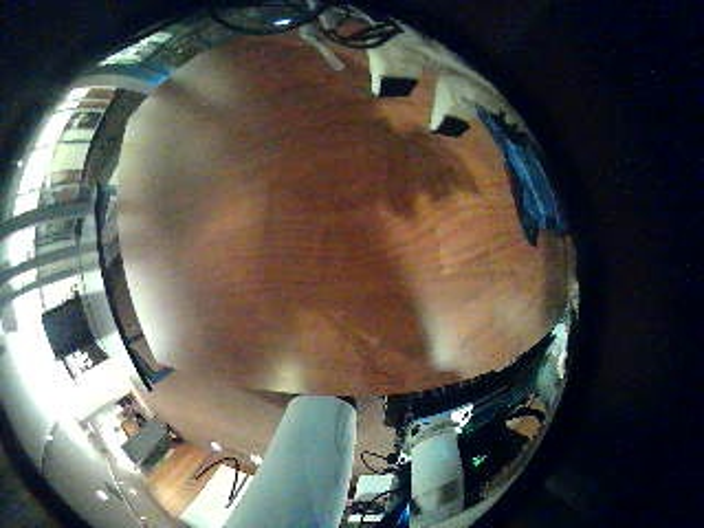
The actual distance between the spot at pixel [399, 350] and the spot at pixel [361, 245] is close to 3.6 inches.
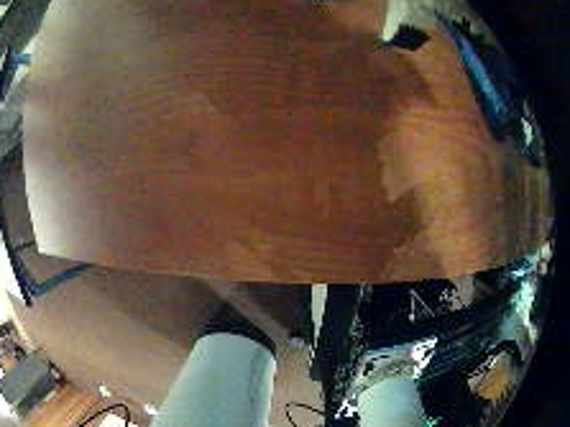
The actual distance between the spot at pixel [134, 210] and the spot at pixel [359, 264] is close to 7.1 inches.
